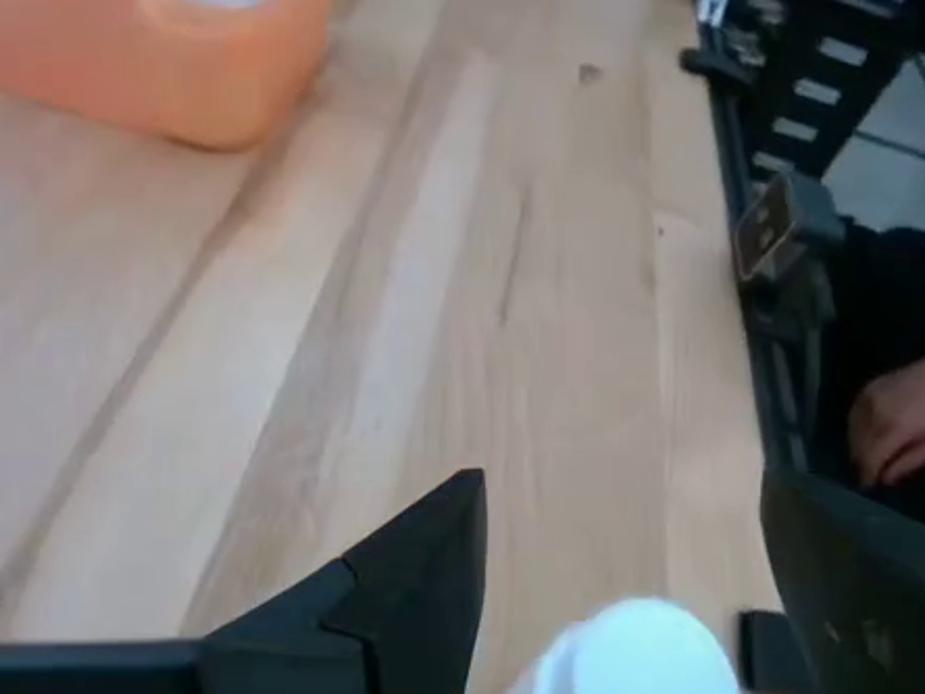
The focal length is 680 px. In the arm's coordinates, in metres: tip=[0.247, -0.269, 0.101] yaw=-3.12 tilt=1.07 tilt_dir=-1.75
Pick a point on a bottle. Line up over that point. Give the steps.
Bottle: at (626, 672)
Where the gripper would land: (461, 668)
Offset right in the picture ≈ 0.013 m
Offset up in the picture ≈ -0.020 m
Picture right, in the arm's axes = (cos(yaw), sin(yaw)) = (cos(-3.12), sin(-3.12)) = (-1.000, -0.022)
Picture up, in the arm's axes = (-sin(yaw), cos(yaw)) = (0.022, -1.000)
Move = offset right * picture right + offset up * picture up = 0.013 * (-1.000, -0.022) + (-0.020) * (0.022, -1.000) = (-0.013, 0.020) m
Goal = tip + move = (0.247, -0.269) + (-0.013, 0.020) = (0.234, -0.249) m
Length of the move = sqrt((-0.013)^2 + 0.020^2) = 0.024 m
Lined up before the move (within 0.02 m)? 0.024 >= 0.02, so no
